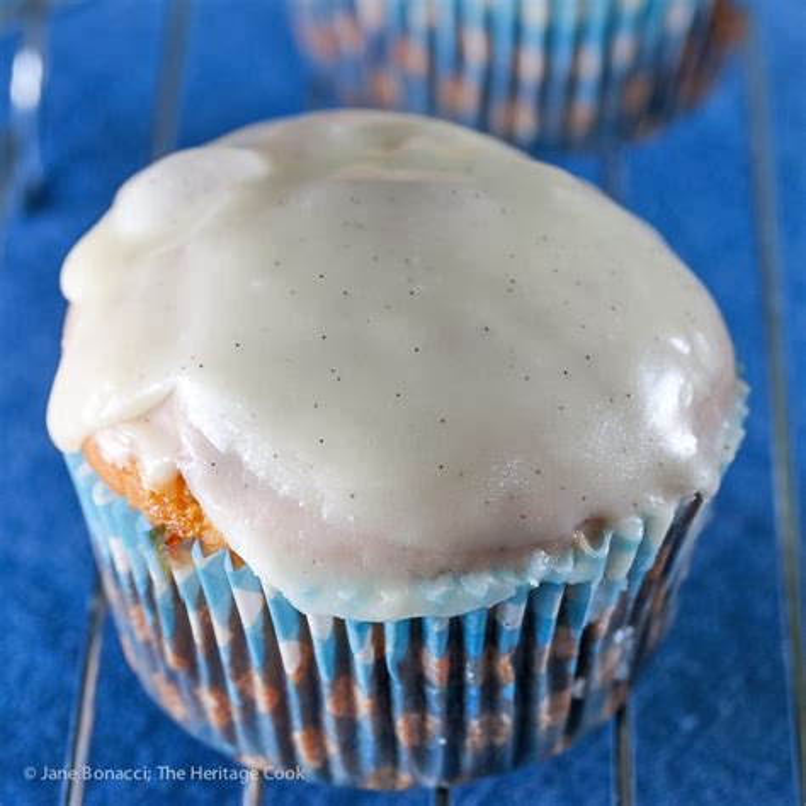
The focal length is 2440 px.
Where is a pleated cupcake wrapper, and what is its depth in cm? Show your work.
Pixel: (380, 665)
Edge pixels: (124, 645), (635, 670)
Size in the image = √((635 − 124)² + (670 − 645)²) = 512 px
Physical size ≈ 5.5 cm
Depth = focal length × physical size / size in the image = 2440 × 5.5 / 512 = 26.2 cm
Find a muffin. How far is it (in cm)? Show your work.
Pixel: (385, 444)
Edge pixels: (155, 164), (609, 715)
Size in the image = √((609 − 155)² + (715 − 164)²) = 714 px
Physical size ≈ 7.4 cm
Depth = focal length × physical size / size in the image = 2440 × 7.4 / 714 = 25.3 cm
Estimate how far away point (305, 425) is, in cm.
24.3
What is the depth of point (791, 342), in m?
0.331
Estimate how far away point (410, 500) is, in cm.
24.1
